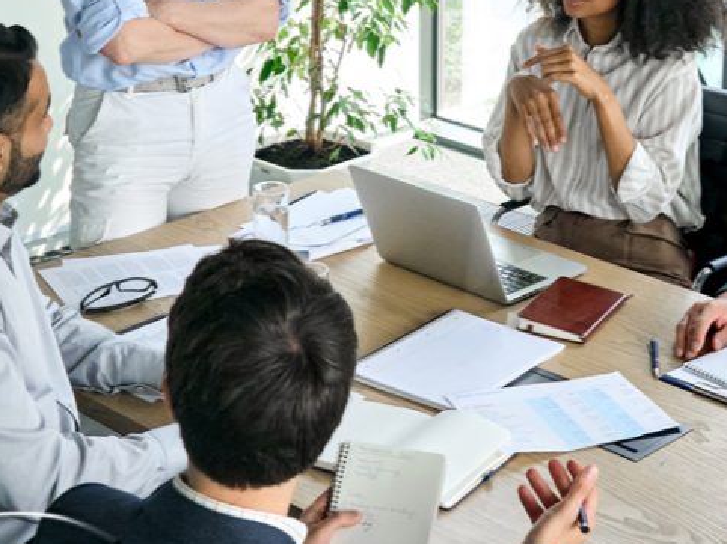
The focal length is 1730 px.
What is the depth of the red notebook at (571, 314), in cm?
286.7
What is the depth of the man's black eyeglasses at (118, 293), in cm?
293.6
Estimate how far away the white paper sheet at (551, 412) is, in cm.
252.9
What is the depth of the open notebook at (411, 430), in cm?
241.4
